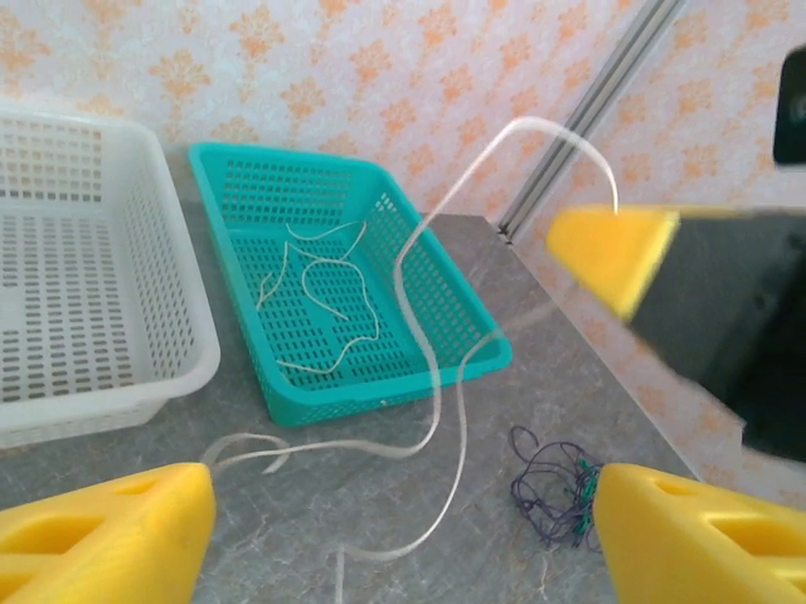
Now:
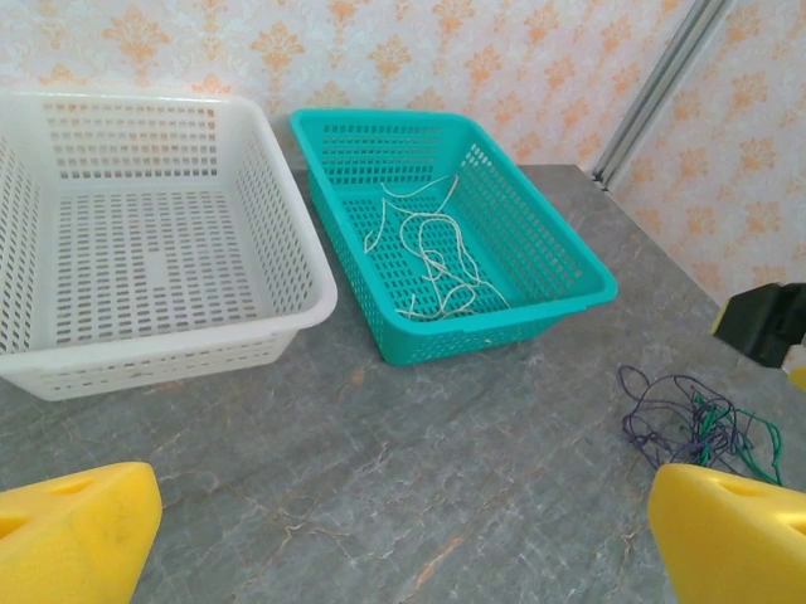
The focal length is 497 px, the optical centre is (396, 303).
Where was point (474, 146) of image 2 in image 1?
[384, 195]
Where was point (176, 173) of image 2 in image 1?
[50, 196]
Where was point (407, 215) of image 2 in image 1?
[311, 260]
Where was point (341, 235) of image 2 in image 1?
[232, 288]
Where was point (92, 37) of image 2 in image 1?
out of view
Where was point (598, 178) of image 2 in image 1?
[504, 230]
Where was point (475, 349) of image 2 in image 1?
[370, 408]
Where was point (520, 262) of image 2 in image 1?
[422, 317]
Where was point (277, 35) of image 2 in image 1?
[181, 63]
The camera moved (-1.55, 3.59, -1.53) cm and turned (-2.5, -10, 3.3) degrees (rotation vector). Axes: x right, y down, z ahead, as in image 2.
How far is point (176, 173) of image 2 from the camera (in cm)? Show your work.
Match in image 1: (50, 196)
Lens distortion: small
Without the rotation = (50, 196) rotated by (2.5, 10, -3.3) degrees = (158, 201)
Disparity in y = 201 - 173 = 28 px
Pixels from centre = 201 - 303 = -102 px
Depth = (focal length × move down - pixels from centre × move ahead) / disparity = (497 × 3.59 - (-102) × (-1.53)) / 28 = (1784.23 - 156.06) / 28 = 1628.17 / 28 = 58.1 cm
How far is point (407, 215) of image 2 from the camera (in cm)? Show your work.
Match in image 1: (311, 260)
Lens distortion: small
Without the rotation = (311, 260) rotated by (2.5, 10, -3.3) degrees = (395, 241)
Disparity in y = 241 - 215 = 26 px
Pixels from centre = 241 - 303 = -62 px
Depth = (focal length × move down - pixels from centre × move ahead) / disparity = (497 × 3.59 - (-62) × (-1.53)) / 26 = (1784.23 - 94.86) / 26 = 1689.37 / 26 = 65.0 cm
